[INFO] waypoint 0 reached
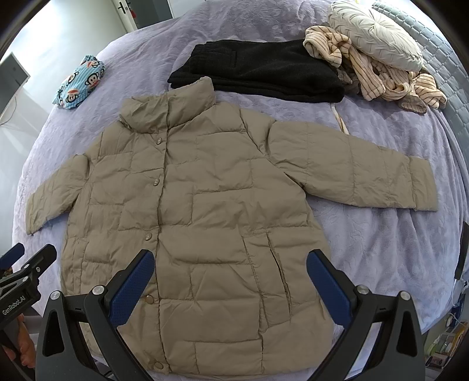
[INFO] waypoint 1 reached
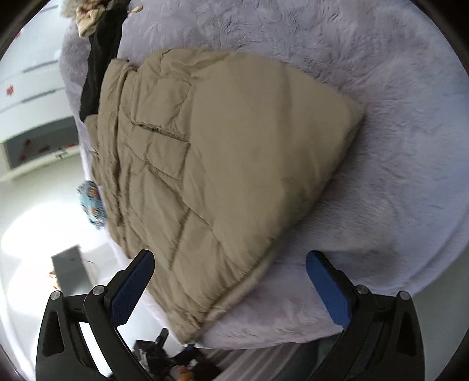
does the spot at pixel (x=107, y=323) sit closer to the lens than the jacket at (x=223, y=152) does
yes
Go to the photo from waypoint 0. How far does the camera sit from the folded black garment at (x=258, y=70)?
I'd say 36.7 centimetres.
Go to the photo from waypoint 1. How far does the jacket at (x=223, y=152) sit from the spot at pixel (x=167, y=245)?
I get 11.9 centimetres.
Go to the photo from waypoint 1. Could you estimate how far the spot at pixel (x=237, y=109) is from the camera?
The camera is 8.5 centimetres from the spot at pixel (x=237, y=109).
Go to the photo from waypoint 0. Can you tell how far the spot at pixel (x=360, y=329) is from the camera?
Roughly 4.3 centimetres.
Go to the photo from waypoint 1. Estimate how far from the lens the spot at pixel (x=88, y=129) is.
I'd say 35.6 centimetres.
